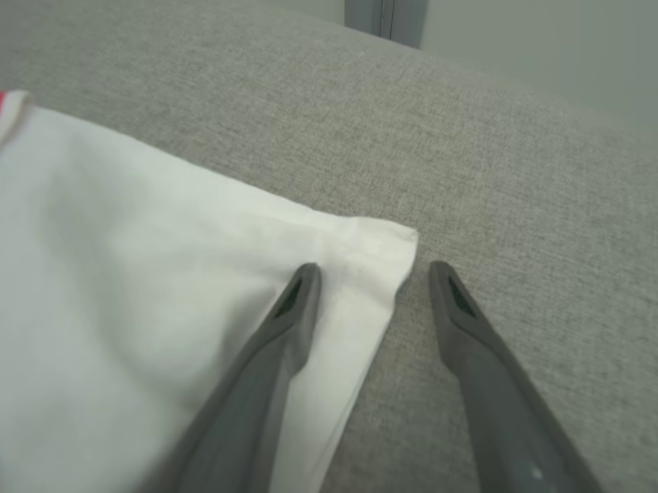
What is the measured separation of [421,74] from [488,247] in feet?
0.29

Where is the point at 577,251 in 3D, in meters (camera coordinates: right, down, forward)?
(0.084, 0.002, 0.106)

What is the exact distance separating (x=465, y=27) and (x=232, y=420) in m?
0.50

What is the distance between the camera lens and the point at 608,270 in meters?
0.10

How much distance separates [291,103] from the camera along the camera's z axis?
0.14 metres

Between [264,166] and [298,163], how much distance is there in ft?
0.04

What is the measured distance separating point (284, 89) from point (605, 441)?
16.0 centimetres

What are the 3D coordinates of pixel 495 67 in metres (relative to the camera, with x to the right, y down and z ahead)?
(0.223, -0.241, 0.429)

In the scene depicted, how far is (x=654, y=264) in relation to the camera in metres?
0.10

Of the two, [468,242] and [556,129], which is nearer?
[468,242]

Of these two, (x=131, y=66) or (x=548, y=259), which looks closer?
(x=548, y=259)

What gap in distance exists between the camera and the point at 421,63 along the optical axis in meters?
0.15

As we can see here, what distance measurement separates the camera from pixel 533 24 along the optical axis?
14.49 inches

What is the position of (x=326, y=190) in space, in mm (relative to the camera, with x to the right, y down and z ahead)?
(-1, -20, 117)

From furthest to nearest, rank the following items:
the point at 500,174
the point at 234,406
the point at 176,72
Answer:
the point at 176,72, the point at 500,174, the point at 234,406

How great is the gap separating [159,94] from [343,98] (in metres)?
0.07

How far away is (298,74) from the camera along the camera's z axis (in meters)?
0.14

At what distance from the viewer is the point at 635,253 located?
10.6 cm

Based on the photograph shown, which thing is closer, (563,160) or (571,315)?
(571,315)

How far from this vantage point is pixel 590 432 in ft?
0.27

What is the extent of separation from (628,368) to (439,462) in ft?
0.21

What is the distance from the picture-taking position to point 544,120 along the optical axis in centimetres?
13.7

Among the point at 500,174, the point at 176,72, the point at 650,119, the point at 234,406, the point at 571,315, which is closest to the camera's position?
the point at 234,406
